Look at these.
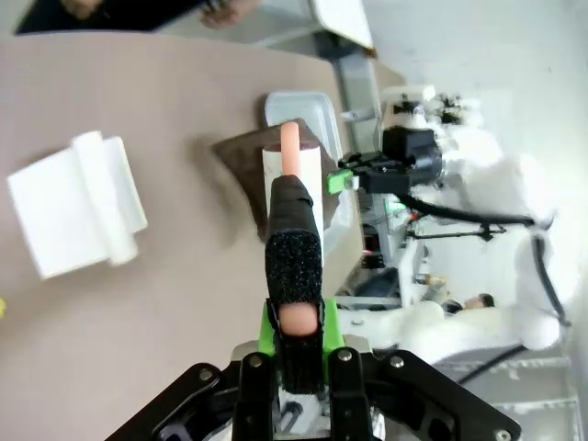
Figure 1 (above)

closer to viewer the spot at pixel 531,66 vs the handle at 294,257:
the handle at 294,257
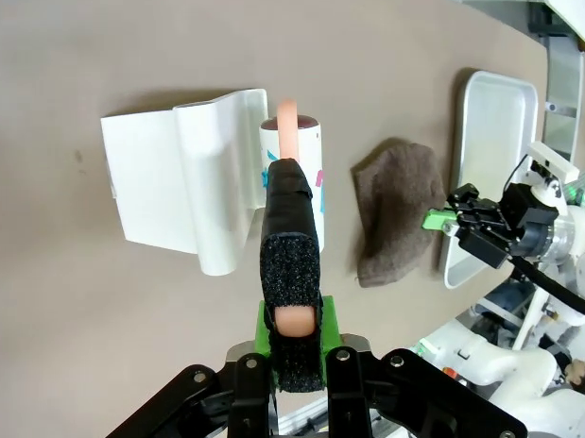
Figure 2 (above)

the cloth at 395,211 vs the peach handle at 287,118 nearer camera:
the peach handle
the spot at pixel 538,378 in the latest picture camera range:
24.8 inches
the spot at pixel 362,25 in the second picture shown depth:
12.4 inches
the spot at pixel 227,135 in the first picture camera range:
19.7 inches
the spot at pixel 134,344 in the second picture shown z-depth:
11.7 inches
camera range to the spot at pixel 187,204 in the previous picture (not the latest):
16.8 inches
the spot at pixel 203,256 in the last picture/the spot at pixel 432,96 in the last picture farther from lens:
the spot at pixel 432,96 in the last picture
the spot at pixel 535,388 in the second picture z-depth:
23.9 inches
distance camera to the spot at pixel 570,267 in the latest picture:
12.8 inches
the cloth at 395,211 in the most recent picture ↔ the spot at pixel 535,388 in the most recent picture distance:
26.3 inches
